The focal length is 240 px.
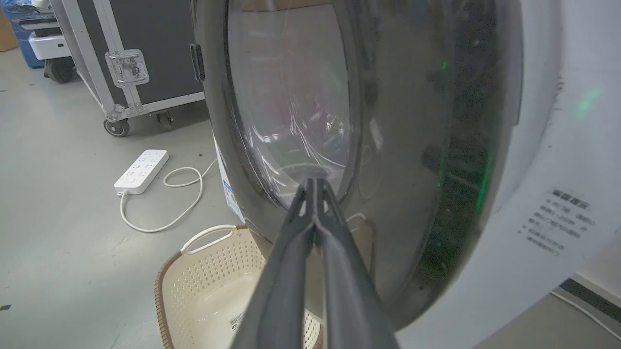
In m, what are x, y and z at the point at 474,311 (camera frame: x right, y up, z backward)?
(0.164, -0.138, -0.227)

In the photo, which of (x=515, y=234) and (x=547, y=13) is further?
(x=515, y=234)

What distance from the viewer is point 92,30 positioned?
759 mm

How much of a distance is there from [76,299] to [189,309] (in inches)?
11.30

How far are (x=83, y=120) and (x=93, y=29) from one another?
2.254 feet

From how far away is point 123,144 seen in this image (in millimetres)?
1052

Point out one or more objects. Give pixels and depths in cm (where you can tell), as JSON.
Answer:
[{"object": "wheeled black case", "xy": [122, 58], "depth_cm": 85.1}, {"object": "door", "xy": [398, 146]}]

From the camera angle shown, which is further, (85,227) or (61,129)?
(61,129)

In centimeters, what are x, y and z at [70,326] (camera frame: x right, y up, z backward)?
(-51.7, -33.4, -47.8)

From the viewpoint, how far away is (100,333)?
18.74 inches

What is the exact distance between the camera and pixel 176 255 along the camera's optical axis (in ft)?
1.528

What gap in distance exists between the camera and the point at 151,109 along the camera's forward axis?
1.006 meters

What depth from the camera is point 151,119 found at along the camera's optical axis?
125.3 cm

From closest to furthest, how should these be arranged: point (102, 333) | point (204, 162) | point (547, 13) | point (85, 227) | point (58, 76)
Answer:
point (547, 13), point (102, 333), point (85, 227), point (204, 162), point (58, 76)

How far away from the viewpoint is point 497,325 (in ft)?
0.702

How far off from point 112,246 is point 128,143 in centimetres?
60.6

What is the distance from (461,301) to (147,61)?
119.0 cm

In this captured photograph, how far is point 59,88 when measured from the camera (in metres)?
1.591
